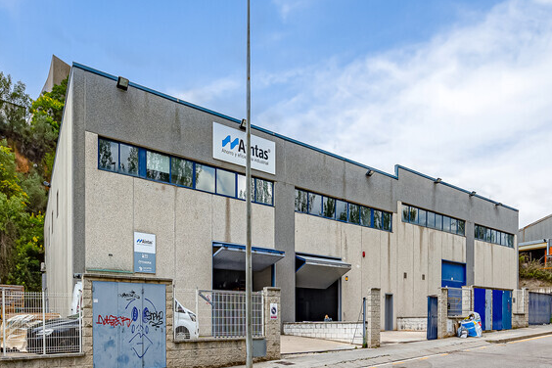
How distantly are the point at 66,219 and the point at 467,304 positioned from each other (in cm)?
1764

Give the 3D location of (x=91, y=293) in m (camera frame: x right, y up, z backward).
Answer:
(-3.99, -2.36, -10.34)

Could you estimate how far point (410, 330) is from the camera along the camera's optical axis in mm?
26481

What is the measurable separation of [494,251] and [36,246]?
125ft

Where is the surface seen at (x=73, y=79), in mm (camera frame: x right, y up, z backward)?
(-7109, 3666, -16835)

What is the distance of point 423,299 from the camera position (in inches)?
1171

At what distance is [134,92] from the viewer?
18085mm

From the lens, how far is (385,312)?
1055 inches

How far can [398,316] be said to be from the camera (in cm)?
2758

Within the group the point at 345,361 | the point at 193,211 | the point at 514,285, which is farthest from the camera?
the point at 514,285

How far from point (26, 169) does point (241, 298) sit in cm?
4963

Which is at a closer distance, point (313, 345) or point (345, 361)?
point (345, 361)

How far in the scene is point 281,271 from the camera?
881 inches

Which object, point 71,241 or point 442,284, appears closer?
point 71,241

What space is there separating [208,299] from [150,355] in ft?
7.10

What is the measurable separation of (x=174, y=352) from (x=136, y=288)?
6.05ft

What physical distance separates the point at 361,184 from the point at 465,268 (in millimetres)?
12980

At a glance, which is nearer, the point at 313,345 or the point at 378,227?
the point at 313,345

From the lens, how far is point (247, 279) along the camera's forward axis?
11712 mm

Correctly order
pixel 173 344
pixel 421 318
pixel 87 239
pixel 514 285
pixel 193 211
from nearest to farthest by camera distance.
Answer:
1. pixel 173 344
2. pixel 87 239
3. pixel 193 211
4. pixel 421 318
5. pixel 514 285

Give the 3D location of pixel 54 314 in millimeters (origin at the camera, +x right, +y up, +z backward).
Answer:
(-4611, -2721, -9948)

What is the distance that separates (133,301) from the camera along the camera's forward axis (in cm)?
1080

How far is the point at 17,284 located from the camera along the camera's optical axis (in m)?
40.0
